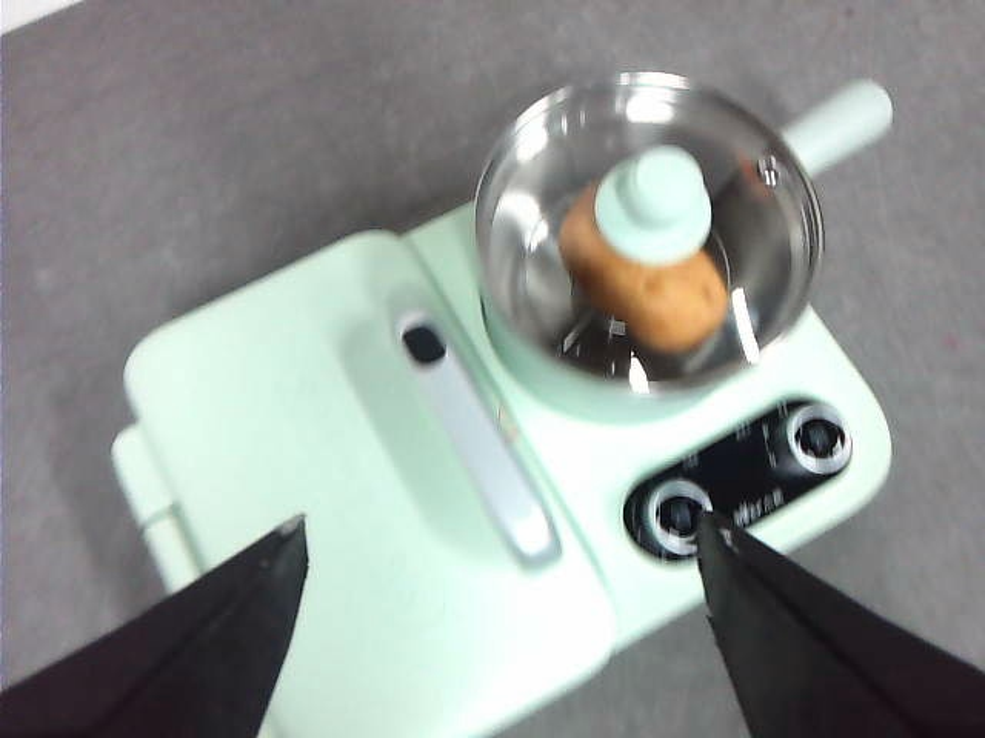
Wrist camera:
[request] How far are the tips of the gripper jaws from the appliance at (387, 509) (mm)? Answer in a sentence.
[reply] Distance from the claw tips to the appliance at (387, 509) is estimated at 226 mm.
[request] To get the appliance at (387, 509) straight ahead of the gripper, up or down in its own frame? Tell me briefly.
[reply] Move the gripper down.
